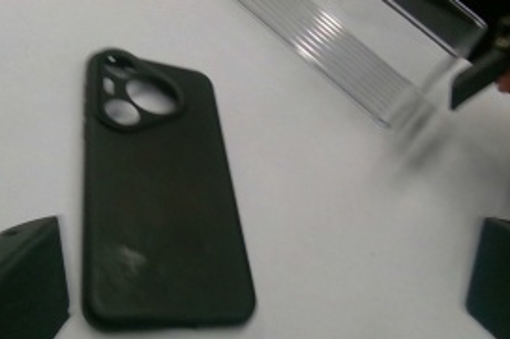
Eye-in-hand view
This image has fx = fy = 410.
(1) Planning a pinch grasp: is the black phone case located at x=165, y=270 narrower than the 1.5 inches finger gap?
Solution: No.
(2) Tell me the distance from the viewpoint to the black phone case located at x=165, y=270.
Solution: 18.0 centimeters.
